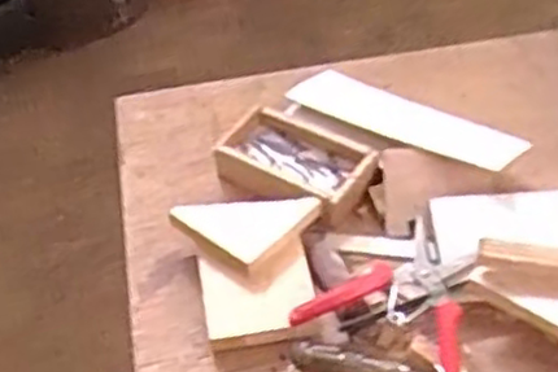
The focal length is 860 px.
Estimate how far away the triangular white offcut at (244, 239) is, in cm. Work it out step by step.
Edge pixels: (170, 221), (322, 210)
Real size: about 13.6 cm
Size in the image = sqrt((322 - 170)^2 + (221 - 210)^2) = 152 px
Distance = focal length * real size / size in the image = 860 * 13.6 / 152 = 76.9 cm
